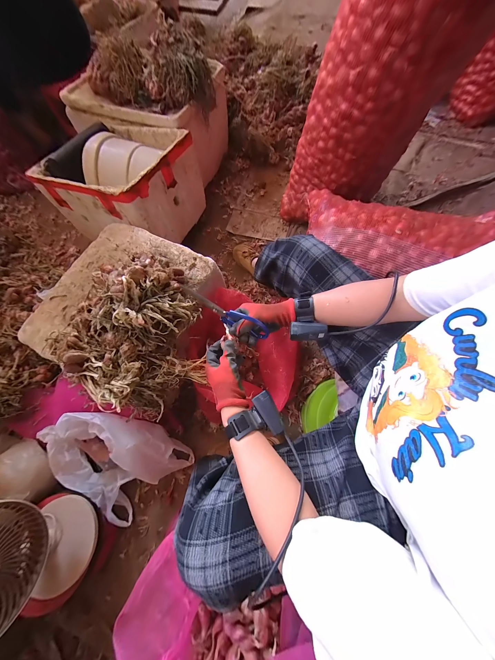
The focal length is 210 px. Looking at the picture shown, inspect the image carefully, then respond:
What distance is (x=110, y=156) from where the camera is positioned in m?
0.780

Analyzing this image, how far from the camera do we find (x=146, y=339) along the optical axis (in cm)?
48.1

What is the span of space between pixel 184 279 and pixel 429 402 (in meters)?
0.565

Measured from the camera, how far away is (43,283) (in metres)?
0.842

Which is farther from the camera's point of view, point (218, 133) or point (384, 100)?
point (218, 133)

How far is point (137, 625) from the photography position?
364 millimetres

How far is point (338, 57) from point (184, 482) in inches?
58.43

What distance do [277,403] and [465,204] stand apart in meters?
1.499

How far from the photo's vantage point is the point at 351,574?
0.215 meters

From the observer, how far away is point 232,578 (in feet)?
0.865

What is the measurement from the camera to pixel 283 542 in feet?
0.788

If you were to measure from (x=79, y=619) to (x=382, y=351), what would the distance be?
43.61 inches

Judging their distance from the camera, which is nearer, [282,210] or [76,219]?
[76,219]

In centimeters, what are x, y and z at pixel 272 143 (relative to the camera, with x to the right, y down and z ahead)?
(15.8, -119.7, 133.3)

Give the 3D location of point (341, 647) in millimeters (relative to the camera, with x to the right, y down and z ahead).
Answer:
(78, 265, 174)

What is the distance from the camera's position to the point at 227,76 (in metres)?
1.535

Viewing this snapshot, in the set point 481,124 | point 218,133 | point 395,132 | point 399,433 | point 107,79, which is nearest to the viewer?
point 399,433

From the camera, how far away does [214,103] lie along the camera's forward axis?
1002mm

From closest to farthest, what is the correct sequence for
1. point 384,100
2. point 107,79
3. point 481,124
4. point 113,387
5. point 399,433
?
point 399,433, point 113,387, point 384,100, point 107,79, point 481,124

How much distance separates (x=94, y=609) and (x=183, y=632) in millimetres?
441

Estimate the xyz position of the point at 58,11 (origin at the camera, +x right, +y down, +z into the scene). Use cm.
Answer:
(-98.2, -165.6, 108.1)

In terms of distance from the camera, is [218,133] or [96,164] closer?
[96,164]

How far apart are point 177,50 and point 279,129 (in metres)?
0.785
